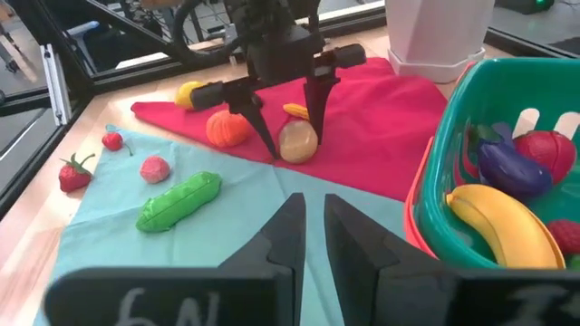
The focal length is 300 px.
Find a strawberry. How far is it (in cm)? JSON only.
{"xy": [75, 172], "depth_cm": 35.6}
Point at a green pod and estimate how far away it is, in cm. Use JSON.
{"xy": [178, 201], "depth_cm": 28.4}
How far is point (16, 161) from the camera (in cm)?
44.8
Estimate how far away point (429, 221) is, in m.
0.14
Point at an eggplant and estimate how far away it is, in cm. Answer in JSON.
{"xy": [512, 167], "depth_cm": 22.7}
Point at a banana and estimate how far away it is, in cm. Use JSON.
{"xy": [498, 227], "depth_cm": 19.7}
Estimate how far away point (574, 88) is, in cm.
23.4
